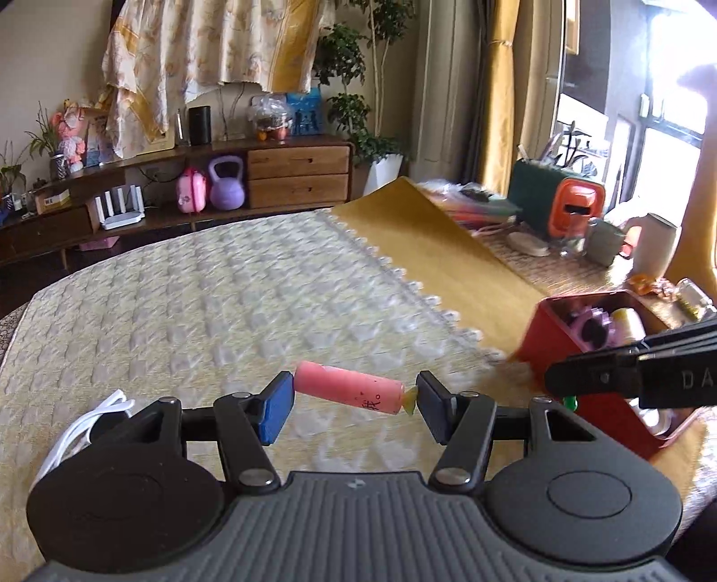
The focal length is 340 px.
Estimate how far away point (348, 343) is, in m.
0.311
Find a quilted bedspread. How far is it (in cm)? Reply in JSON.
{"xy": [223, 305], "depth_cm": 34.9}
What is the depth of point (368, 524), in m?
0.047
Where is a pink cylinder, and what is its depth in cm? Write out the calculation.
Pixel: (347, 387)
Endpoints: (351, 406), (358, 372)
Size in pixels = √((358 − 351)² + (406 − 372)²) = 35 px
Actual size ≈ 1.6 cm
Depth = focal length × actual size ÷ size in pixels = 340 × 1.6 ÷ 35 = 15.5 cm
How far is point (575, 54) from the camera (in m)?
1.487
